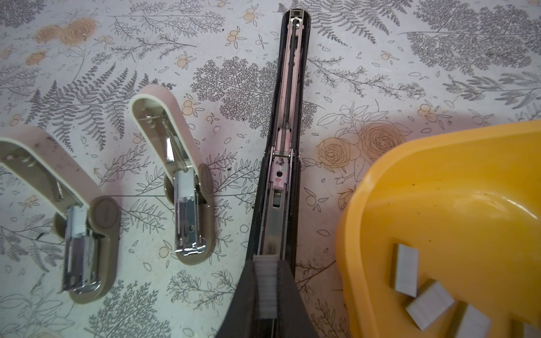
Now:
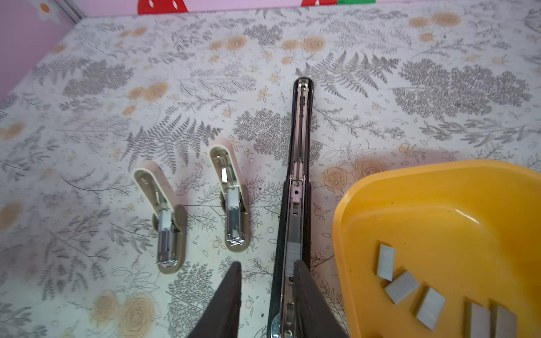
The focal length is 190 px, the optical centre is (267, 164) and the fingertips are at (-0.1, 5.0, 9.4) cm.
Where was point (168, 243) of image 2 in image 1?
[84, 256]
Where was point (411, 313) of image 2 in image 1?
out of view
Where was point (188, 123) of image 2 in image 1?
[126, 77]
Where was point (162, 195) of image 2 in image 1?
[63, 184]
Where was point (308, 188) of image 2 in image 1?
[297, 167]
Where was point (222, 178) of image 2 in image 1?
[167, 155]
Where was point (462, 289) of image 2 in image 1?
[505, 304]
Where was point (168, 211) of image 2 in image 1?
[83, 208]
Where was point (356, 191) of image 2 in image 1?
[386, 168]
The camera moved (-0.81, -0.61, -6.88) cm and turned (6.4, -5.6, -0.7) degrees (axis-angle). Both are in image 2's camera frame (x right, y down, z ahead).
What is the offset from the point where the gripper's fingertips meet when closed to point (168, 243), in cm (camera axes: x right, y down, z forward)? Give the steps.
Same point in image 1: (84, 256)
Lens distortion: small
Corrected for the turn = (84, 256) rotated by (-6.4, 5.6, 0.7) degrees = (106, 272)
Parallax in x = 106 - 168 = -62 px
Pixels from centre = 106 - 267 = -161 px
Depth = (focal length * move right - pixels from centre * move ahead) / parallax = (190 * (-0.81) - (-161) * (-6.88)) / (-62) = (-153.9 - 1107.68) / (-62) = -1261.58 / (-62) = 20.3 cm
Right of the camera ≈ -10.6 cm
Down from the camera ≈ 8.0 cm
From the fingertips = (right, down, depth) - fingertips = (-10.6, 8.0, 20.3) - (-0.1, 5.0, 9.4) = (-10.5, 3.0, 10.9) cm
Between the fingers? no
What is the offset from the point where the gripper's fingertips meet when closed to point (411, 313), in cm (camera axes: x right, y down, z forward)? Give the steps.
Same point in image 1: out of view, so can't triangulate
Depth ≈ 15.9 cm
Right of the camera ≈ 12.1 cm
Down from the camera ≈ 11.8 cm
From the fingertips = (right, down, depth) - fingertips = (12.1, 11.8, 15.9) - (-0.1, 5.0, 9.4) = (12.2, 6.8, 6.5) cm
Between the fingers? no
